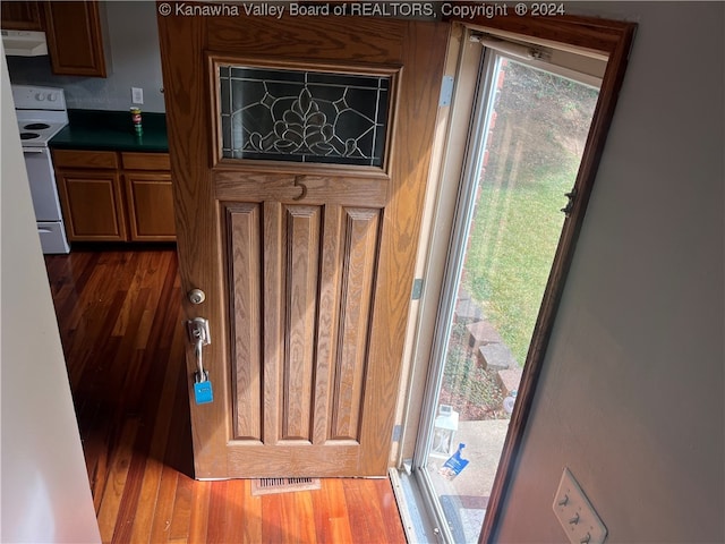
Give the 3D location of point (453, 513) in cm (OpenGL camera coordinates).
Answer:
(37, -99, -223)

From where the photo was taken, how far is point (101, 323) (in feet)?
11.2

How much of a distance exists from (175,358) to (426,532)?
1718 millimetres

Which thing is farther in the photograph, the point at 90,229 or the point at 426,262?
the point at 90,229

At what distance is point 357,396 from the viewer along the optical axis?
2.25 m

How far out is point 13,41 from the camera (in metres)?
3.56

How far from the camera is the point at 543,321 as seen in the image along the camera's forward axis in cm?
116

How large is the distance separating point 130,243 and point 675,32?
4236 mm

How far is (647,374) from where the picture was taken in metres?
0.87

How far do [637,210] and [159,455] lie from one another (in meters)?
2.35

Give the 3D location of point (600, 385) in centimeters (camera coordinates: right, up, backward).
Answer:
(43, -21, -99)

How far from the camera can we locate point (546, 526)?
3.76 feet

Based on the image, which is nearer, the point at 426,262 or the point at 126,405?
the point at 426,262

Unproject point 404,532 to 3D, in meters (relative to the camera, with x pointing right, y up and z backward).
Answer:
(0.17, -1.07, -2.24)

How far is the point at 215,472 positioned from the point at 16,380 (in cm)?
137

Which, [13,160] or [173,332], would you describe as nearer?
[13,160]

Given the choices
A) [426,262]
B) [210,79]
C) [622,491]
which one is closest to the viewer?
[622,491]

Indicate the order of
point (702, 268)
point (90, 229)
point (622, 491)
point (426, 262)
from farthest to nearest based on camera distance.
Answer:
point (90, 229) → point (426, 262) → point (622, 491) → point (702, 268)

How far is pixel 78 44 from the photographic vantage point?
3762mm

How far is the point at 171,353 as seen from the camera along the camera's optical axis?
320cm

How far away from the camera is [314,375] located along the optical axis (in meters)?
2.18

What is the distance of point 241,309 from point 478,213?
921mm

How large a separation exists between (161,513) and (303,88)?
177cm
